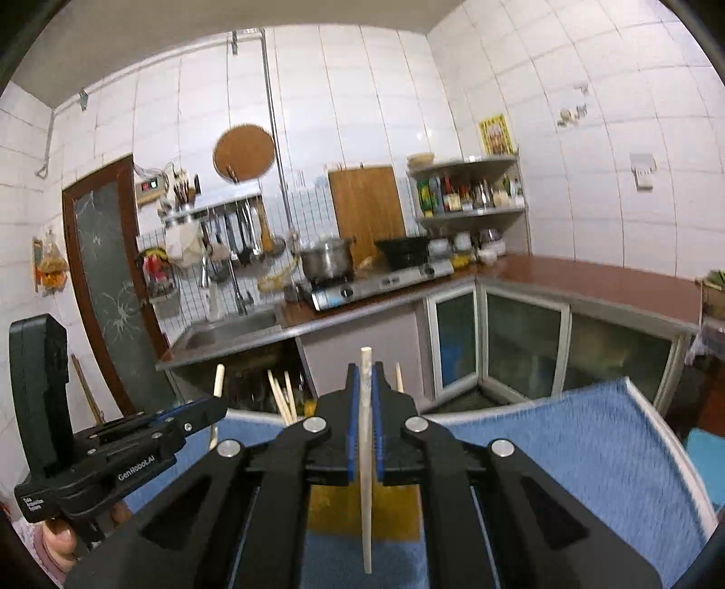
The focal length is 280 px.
Input: 0.9 meters — is the point at (502, 219) closer than that to the camera? (yes/no)
Output: No
Input: Distance of the point at (201, 165) from the lens? Round it.
Output: 1.3 meters
Input: Tell me how far into the scene the point at (132, 347) sits, measured from the camera. Round it.
Output: 1.3 meters
Input: Depth estimate for the point at (386, 210), please. Round it.
Output: 1.7 meters
Input: Which is further into the scene, the point at (423, 314) or the point at (331, 224)?
Output: The point at (331, 224)
Input: Where along the depth axis is the point at (465, 294), counting from the camera? Round it.
Output: 1.3 meters
Input: Based on this photo, what's the distance between the point at (386, 210) and the point at (465, 294)? Round it.
Output: 0.7 meters
